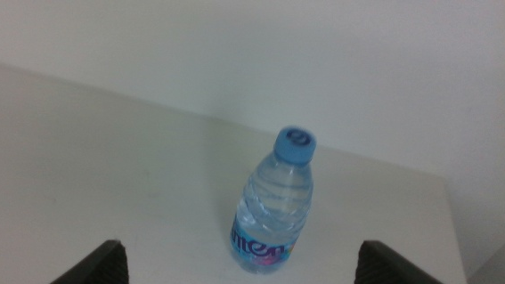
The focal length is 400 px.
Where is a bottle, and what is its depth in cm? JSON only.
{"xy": [272, 208], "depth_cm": 33.6}
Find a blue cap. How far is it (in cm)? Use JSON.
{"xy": [295, 146], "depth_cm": 30.4}
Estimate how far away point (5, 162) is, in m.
0.469
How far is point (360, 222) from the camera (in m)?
0.481
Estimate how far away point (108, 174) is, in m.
0.478
